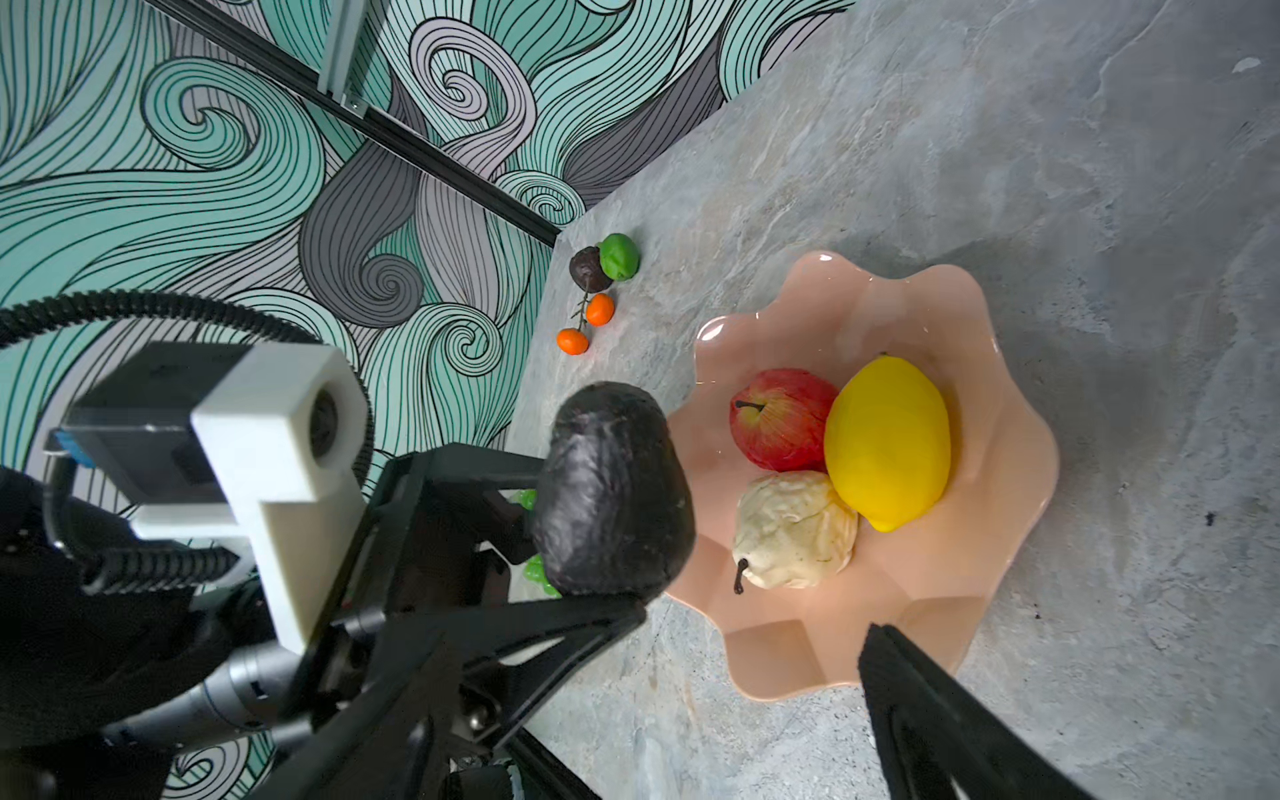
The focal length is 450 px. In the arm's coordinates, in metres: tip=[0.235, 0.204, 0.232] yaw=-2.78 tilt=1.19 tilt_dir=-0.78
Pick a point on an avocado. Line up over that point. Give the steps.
Avocado: at (614, 499)
Going straight down, the gripper lands at: (976, 664)
Offset right in the picture ≈ -0.024 m
Offset up in the picture ≈ 0.039 m
Picture right, in the arm's axes = (cos(yaw), sin(yaw)) = (cos(-2.78), sin(-2.78)) = (-0.935, -0.354)
Picture up, in the arm's axes = (-sin(yaw), cos(yaw)) = (0.354, -0.935)
Move = offset right · picture right + offset up · picture up = -0.024 · (-0.935, -0.354) + 0.039 · (0.354, -0.935) = (0.036, -0.028) m
Goal = tip + move = (0.235, 0.204) + (0.036, -0.028) = (0.271, 0.176) m
Length of the move = √(0.036² + (-0.028)²) = 0.046 m
Lined up before the move (within 0.02 m)? 0.046 ≥ 0.02, so no
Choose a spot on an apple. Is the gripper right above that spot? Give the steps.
Apple: at (779, 419)
Going straight down, the gripper lands at: (976, 664)
Offset right in the picture ≈ -0.044 m
Offset up in the picture ≈ 0.123 m
Picture right, in the arm's axes = (cos(yaw), sin(yaw)) = (cos(-2.78), sin(-2.78)) = (-0.935, -0.354)
Picture up, in the arm's axes = (-sin(yaw), cos(yaw)) = (0.354, -0.935)
Move = offset right · picture right + offset up · picture up = -0.044 · (-0.935, -0.354) + 0.123 · (0.354, -0.935) = (0.085, -0.099) m
Goal = tip + move = (0.235, 0.204) + (0.085, -0.099) = (0.320, 0.105) m
Length of the move = √(0.085² + (-0.099)²) = 0.130 m
Lined up (within 0.02 m)? 0.130 ≥ 0.02, so no
